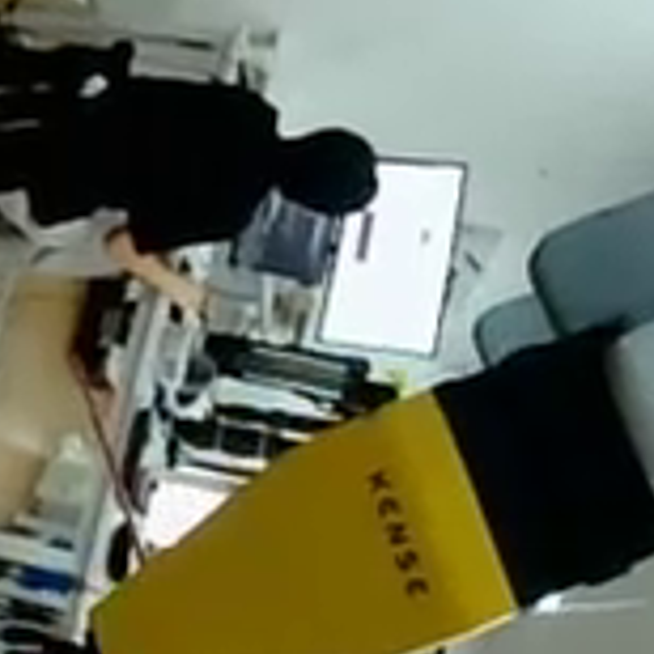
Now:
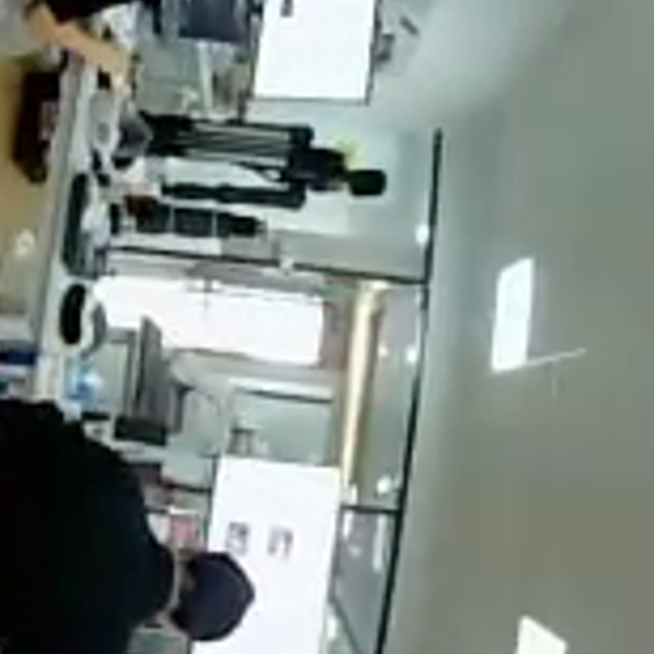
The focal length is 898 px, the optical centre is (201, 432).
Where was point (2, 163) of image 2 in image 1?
[58, 358]
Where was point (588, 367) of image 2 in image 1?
[623, 620]
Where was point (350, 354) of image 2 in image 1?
hidden
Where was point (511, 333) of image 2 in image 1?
hidden
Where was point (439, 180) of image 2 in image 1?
hidden
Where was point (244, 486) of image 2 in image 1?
out of view
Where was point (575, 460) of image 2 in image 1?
out of view
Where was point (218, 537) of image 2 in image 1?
out of view
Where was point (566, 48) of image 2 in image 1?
hidden
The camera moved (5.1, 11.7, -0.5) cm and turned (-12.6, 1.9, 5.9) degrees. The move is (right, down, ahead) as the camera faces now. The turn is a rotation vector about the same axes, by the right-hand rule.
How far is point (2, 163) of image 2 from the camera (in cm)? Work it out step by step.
In image 1: (58, 358)
Lens distortion: too large to triangulate
Estimated depth ~ 382.9 cm
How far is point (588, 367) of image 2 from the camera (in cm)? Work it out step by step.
In image 1: (623, 620)
Lens distortion: too large to triangulate
Estimated depth ~ 359.1 cm
